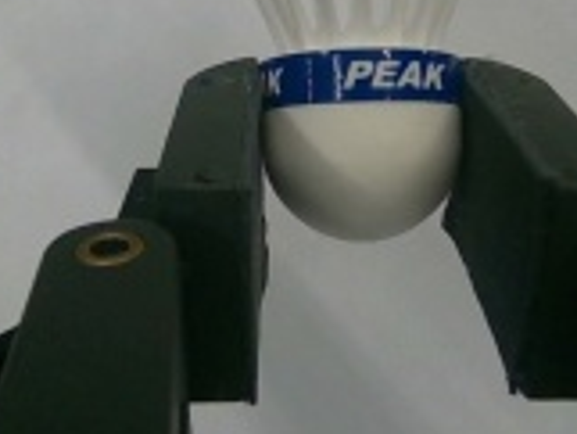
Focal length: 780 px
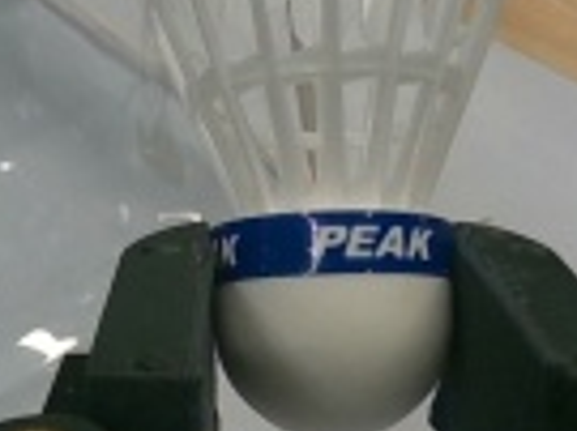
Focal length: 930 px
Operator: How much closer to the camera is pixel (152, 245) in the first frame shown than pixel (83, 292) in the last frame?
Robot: 23.1 cm
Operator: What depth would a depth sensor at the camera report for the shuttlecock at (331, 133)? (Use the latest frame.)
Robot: Approx. 10.0 cm
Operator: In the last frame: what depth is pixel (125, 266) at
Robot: Approx. 9.5 cm
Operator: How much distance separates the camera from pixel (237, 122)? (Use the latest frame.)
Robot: Approx. 10.0 cm
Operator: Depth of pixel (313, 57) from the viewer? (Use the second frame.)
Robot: Approx. 9.9 cm
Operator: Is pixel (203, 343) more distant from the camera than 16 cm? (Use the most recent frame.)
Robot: No
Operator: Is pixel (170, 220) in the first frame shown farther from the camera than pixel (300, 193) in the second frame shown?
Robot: No
